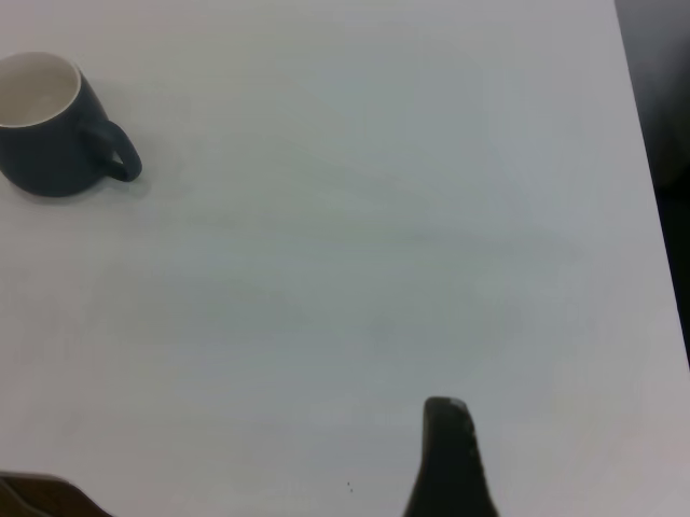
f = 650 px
Query: Estimate the real-world distance between the surface at (88, 64) and the surface at (238, 401).
Result: 370 mm.
Query: Estimate the real-world distance between the surface at (410, 346) and the surface at (662, 299).
Result: 204 mm.
Query: Estimate the real-world distance between the surface at (51, 479) and the surface at (484, 397).
Result: 308 mm.
Query: Tell me the distance from the camera to the surface at (238, 401).
Result: 477 mm.
Query: What's the z-distance of the surface at (662, 299) from the camera?
Result: 521 mm.
Query: How far does the camera sit from the surface at (156, 203)?
Result: 558 mm.
